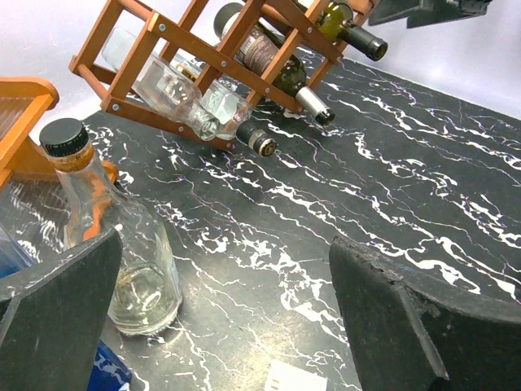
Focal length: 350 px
With pixel x increasing to the right, is the rack at pixel [156, 30]'s x-coordinate minus the image centre's x positive or negative?
negative

For a grab at the centre of this view, which way should the robot correct to get the black cap at pixel [63, 133], left or right?
left

Turning the camera which way, right or left, would fail to move the rack at pixel [156, 30] toward the centre of the frame?
right

